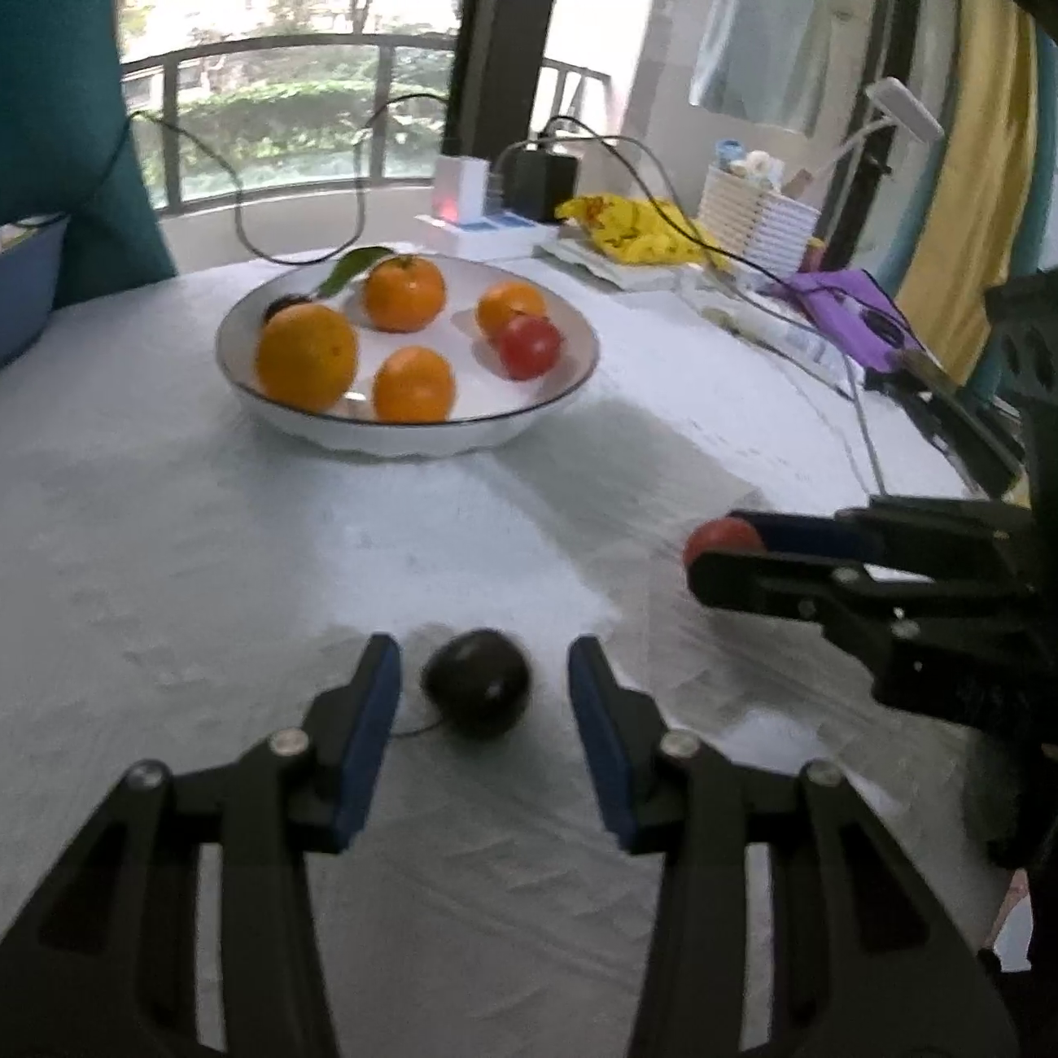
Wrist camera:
grip width for the dark plum ... 1.0 inches.
the dark plum depth estimate ... 4.4 inches.
